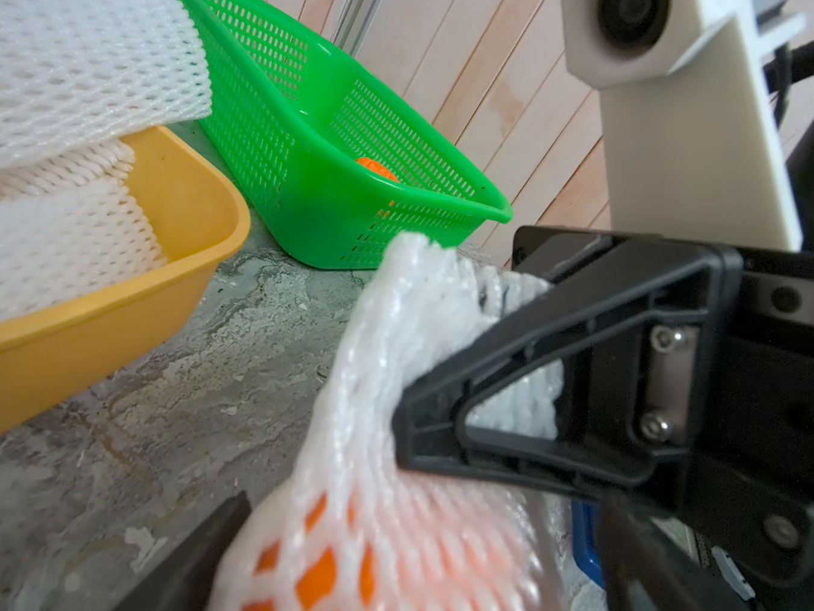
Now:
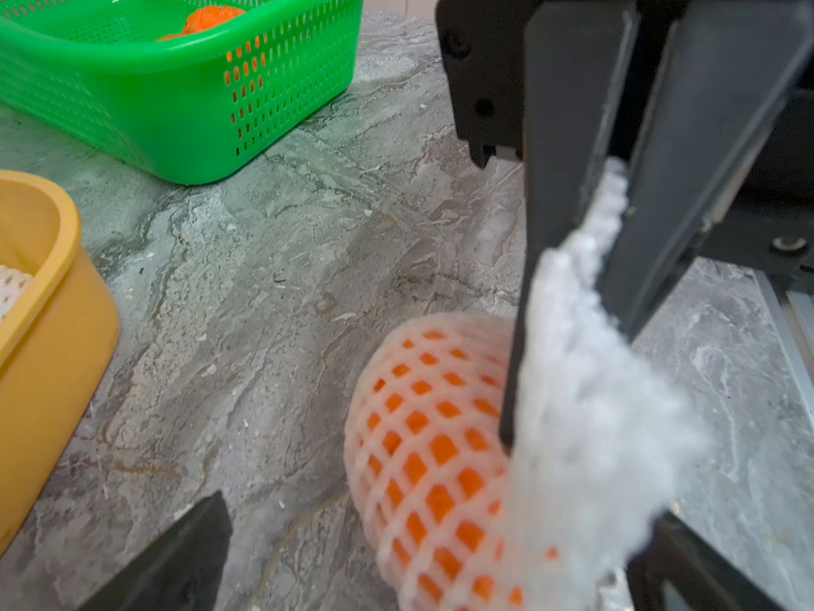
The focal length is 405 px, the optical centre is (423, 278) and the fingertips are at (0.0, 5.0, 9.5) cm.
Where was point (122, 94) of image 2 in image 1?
[309, 174]
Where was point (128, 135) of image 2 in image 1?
[282, 197]
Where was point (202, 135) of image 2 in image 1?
[329, 232]
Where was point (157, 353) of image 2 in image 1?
[196, 364]
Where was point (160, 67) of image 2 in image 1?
[349, 178]
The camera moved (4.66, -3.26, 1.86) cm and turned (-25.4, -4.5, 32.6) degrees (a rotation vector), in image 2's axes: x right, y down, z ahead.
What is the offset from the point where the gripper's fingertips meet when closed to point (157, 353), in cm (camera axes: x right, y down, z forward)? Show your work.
Same point in image 1: (196, 364)
Lens distortion: small
Without the rotation = (196, 364) rotated by (25.4, 4.5, -32.6) degrees = (272, 284)
Parallax in x = 272 − 157 = 115 px
Pixels from centre = 272 − 423 = -151 px
Depth = (focal length × move right − pixels from centre × move ahead) / parallax = (405 × 4.66 − (-151) × 1.86) / 115 = (1887.3 − (-280.86)) / 115 = 2168.16 / 115 = 18.9 cm
Right of the camera ≈ -12.4 cm
Down from the camera ≈ 3.3 cm
From the fingertips = (right, down, depth) − fingertips = (-12.4, 3.3, 18.9) − (0.0, 5.0, 9.5) = (-12.4, -1.7, 9.4) cm
Between the fingers? no
